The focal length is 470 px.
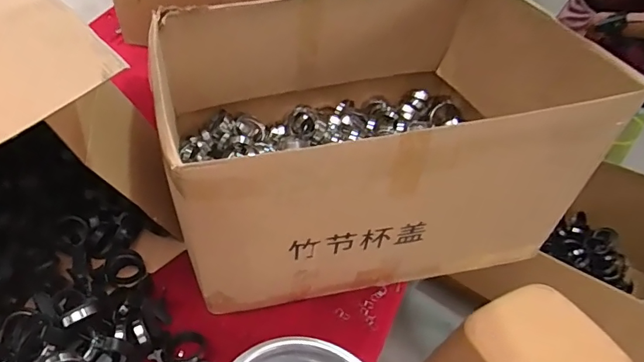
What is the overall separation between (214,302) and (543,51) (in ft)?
2.275

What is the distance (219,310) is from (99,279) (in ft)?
0.776

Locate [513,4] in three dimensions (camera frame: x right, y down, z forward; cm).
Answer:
(32.6, -30.4, 92.5)

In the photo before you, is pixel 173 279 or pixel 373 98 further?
pixel 373 98

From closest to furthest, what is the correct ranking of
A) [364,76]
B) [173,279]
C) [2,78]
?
1. [2,78]
2. [173,279]
3. [364,76]

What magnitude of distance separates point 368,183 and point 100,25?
1219 mm

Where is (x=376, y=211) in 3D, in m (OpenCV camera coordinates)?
(0.073, 0.046, 0.689)

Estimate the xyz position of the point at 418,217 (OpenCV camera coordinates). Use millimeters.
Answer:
(139, 57, 733)

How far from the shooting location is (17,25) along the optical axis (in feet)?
2.038

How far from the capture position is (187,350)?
2.506 feet

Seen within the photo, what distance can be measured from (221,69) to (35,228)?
47.3cm

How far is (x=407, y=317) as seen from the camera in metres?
1.718

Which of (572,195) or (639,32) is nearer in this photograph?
(572,195)

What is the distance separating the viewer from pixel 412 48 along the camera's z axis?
107.9 centimetres

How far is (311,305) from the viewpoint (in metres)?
0.839

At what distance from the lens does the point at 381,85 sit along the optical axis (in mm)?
1126

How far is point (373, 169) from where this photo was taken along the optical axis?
62.7 cm

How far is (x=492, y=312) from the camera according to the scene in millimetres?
1151

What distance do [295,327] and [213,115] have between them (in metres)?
0.508

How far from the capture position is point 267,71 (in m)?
0.999

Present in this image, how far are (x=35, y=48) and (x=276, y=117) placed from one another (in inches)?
22.45

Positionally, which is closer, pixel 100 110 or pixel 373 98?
pixel 100 110

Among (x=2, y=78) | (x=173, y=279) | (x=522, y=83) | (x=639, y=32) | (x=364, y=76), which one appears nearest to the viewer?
(x=2, y=78)
